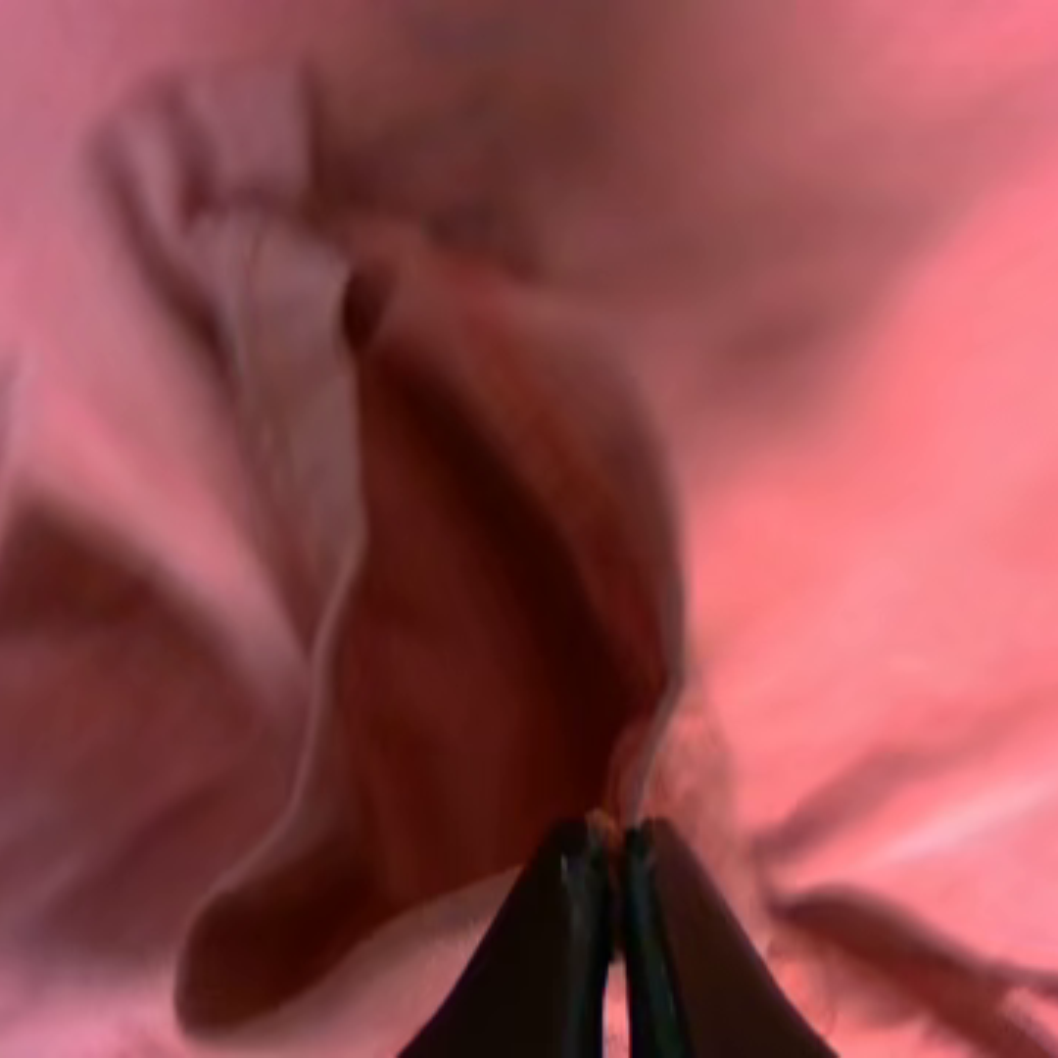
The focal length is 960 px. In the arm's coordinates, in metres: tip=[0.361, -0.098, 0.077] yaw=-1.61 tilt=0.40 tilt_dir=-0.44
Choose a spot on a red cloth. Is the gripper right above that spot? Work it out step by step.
Red cloth: at (997, 310)
Going straight down, the gripper lands at: (540, 679)
Error right in the picture ≈ 0.087 m
Error up in the picture ≈ 0.068 m
Picture right, in the arm's axes = (cos(yaw), sin(yaw)) = (cos(-1.61), sin(-1.61)) = (-0.039, -0.999)
Picture up, in the arm's axes = (-sin(yaw), cos(yaw)) = (0.999, -0.039)
Move = error right × picture right + error up × picture up = 0.087 × (-0.039, -0.999) + 0.068 × (0.999, -0.039) = (0.065, -0.090) m
New position = tip + move = (0.361, -0.098) + (0.065, -0.090) = (0.426, -0.188) m
Distance to move = √(0.065² + (-0.090)²) = 0.111 m
Lined up (within 0.02 m)? 0.111 ≥ 0.02, so no
